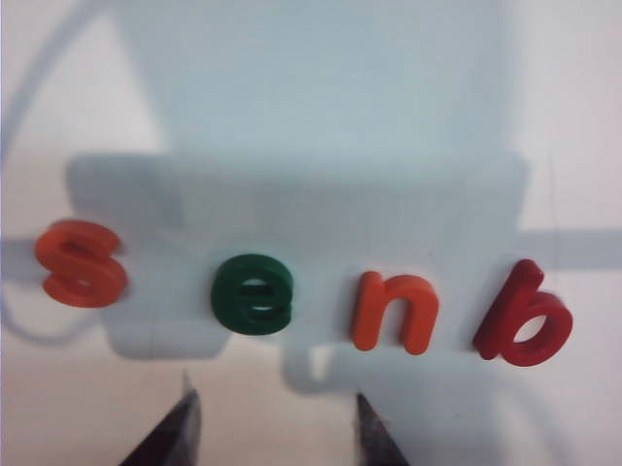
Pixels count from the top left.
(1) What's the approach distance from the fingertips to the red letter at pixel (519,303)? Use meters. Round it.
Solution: 0.03
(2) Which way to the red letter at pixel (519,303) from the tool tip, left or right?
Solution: right
